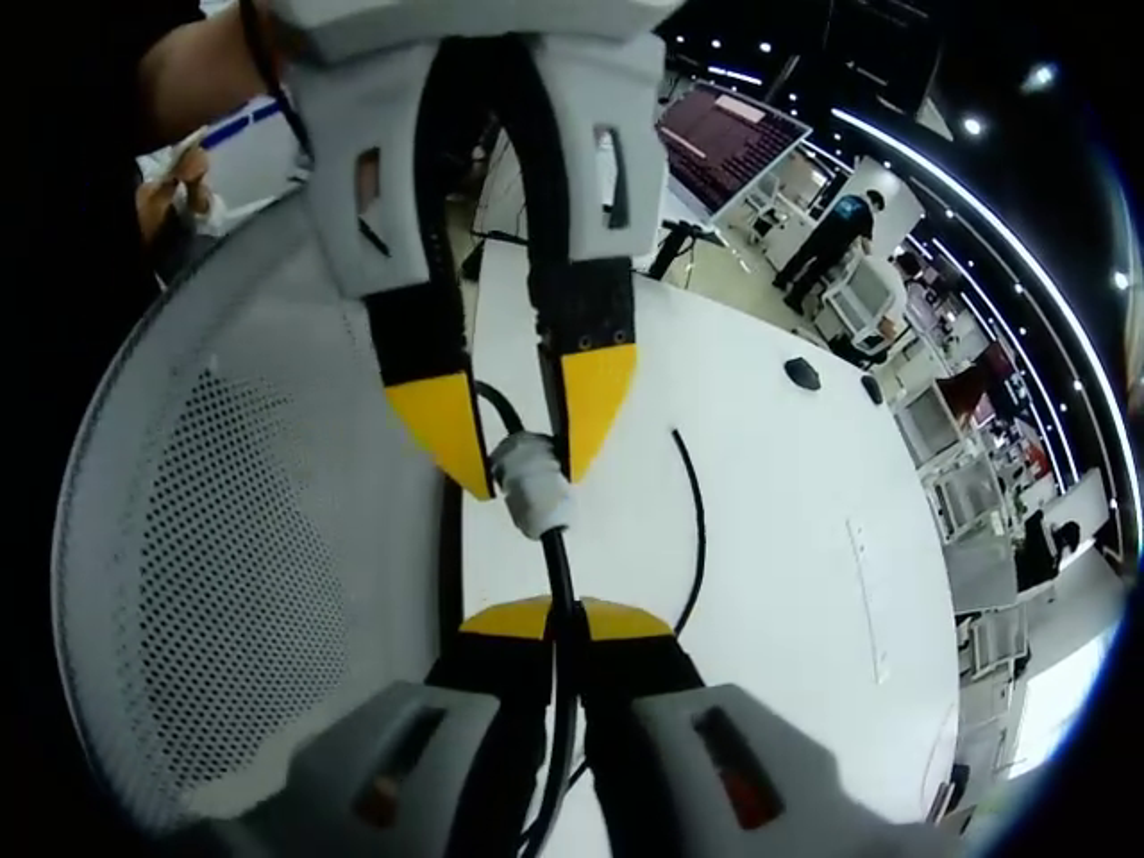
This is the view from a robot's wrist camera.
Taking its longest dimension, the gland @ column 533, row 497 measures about 0.031 metres.
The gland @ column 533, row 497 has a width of 0.018 metres.
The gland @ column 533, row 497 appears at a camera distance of 0.103 metres.
